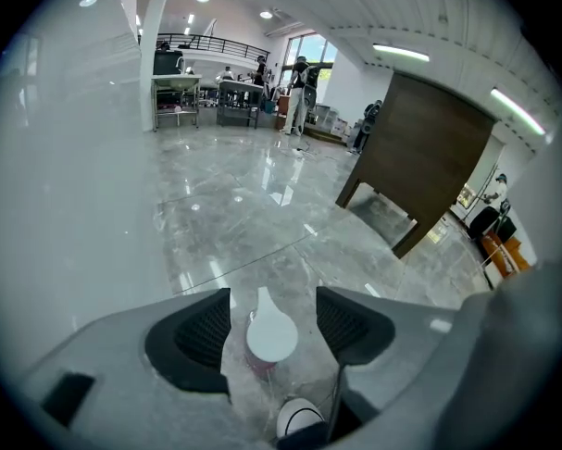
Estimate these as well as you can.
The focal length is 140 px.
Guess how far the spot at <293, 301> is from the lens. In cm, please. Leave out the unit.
35.2
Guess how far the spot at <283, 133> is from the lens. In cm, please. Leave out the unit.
248.2
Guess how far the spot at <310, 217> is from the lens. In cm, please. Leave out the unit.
64.2
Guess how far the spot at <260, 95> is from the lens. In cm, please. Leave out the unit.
185.3
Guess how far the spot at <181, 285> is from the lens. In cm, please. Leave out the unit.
29.8
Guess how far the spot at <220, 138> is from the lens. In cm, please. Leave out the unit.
134.7
